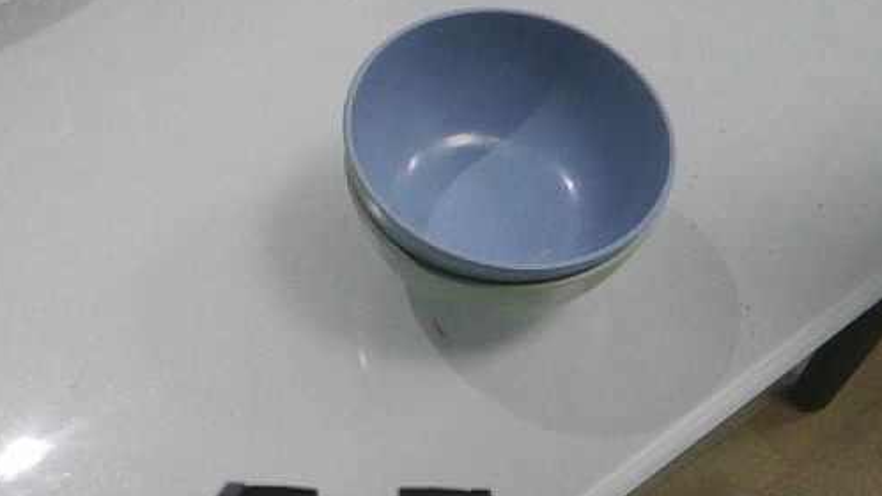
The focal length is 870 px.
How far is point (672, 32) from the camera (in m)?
0.475
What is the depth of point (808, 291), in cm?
39.1
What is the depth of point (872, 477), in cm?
117.1
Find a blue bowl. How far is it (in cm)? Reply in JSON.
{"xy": [509, 147], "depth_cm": 41.2}
